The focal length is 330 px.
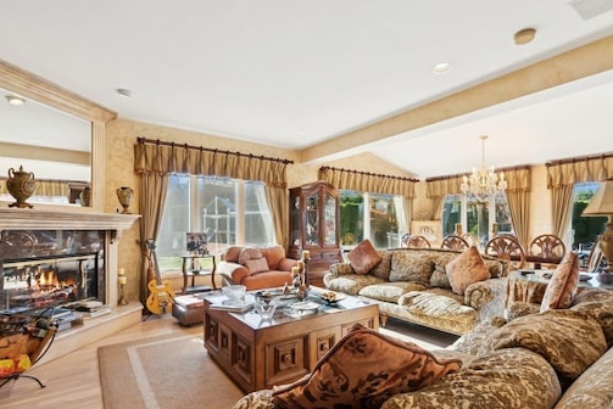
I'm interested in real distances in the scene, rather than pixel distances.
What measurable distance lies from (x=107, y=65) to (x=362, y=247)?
11.6 ft

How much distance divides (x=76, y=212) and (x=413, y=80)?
373 cm

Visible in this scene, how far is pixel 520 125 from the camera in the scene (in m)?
5.20

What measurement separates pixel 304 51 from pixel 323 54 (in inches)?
6.6

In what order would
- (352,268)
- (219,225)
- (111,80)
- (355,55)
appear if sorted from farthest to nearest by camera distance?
1. (219,225)
2. (352,268)
3. (111,80)
4. (355,55)

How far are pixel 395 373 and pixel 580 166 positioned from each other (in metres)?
6.56

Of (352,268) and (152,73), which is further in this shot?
(352,268)

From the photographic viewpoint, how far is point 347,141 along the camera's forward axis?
16.9 ft

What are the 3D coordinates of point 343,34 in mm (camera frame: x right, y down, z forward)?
(280, -1275, 2534)

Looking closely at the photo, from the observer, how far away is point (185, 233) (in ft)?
16.7

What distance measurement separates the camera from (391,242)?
768cm

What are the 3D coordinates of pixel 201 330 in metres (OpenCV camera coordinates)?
(-1.16, 1.41, 3.68)

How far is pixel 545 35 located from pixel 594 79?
626mm

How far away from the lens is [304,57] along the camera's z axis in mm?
2889

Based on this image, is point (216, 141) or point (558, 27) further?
point (216, 141)

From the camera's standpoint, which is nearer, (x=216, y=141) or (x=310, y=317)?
(x=310, y=317)

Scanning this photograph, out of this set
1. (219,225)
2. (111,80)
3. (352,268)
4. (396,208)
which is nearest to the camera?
(111,80)

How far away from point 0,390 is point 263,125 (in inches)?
151

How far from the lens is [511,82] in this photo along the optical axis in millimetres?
3130

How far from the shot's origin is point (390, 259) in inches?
177

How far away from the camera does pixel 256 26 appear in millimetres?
2446

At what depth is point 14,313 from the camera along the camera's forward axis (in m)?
2.70

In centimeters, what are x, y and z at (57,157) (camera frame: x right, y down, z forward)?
(-268, -50, 366)
